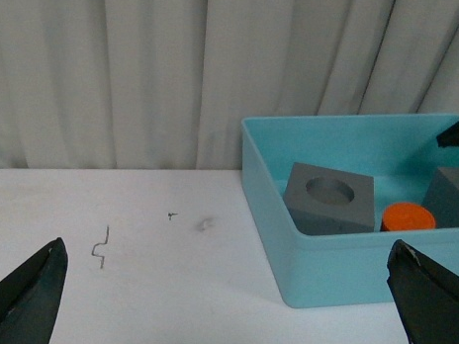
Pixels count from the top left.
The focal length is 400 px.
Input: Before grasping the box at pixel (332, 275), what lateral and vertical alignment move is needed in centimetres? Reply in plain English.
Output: Roughly 12.8 centimetres to the right and 20.1 centimetres down.
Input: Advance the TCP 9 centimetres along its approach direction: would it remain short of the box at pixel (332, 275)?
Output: yes
